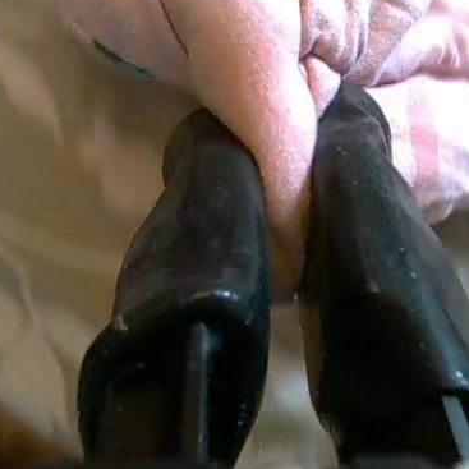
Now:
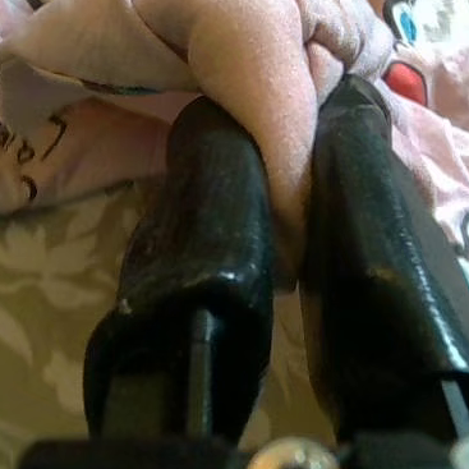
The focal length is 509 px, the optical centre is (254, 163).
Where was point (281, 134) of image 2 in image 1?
moved
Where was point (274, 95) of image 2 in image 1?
moved
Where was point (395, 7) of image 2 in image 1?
out of view
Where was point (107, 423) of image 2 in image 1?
on the gripper
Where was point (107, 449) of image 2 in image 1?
on the gripper
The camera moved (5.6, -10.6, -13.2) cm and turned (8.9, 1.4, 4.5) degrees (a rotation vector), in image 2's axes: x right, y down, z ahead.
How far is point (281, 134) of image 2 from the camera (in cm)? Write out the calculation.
In image 1: it moved, so can't triangulate
Estimated depth ≈ 6.5 cm
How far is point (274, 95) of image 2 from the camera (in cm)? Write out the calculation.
In image 1: it moved, so can't triangulate
Estimated depth ≈ 6.7 cm
